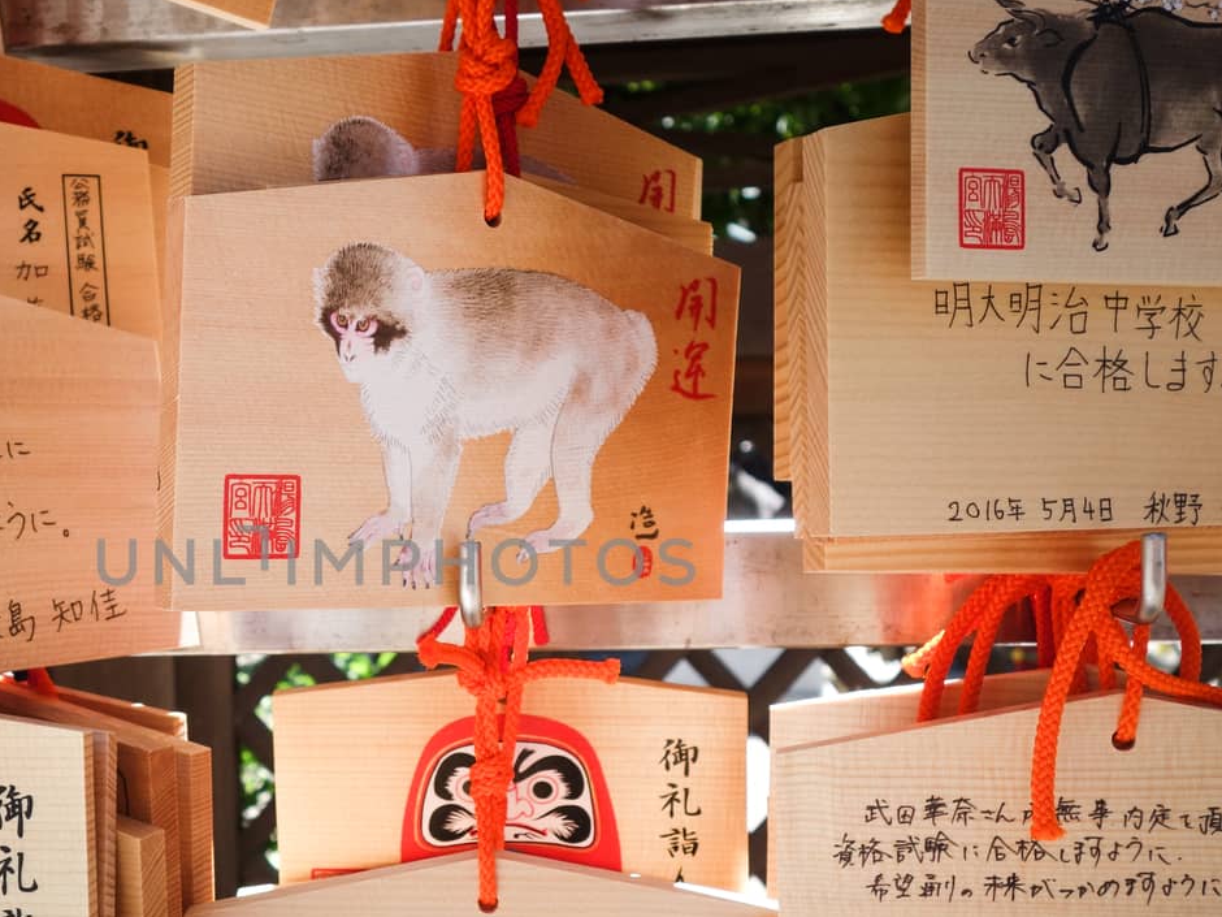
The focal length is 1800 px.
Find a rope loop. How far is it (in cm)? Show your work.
Location: (501, 709)
Endpoints: (484, 909), (508, 608)
Apparent size = √((508 − 484)² + (909 − 608)²) = 302 px
Real size ≈ 7.8 cm
Depth = focal length × real size ÷ apparent size = 1800 × 7.8 ÷ 302 = 46.5 cm
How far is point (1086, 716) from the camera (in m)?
0.431
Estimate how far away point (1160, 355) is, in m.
0.416
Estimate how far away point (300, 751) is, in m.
0.492
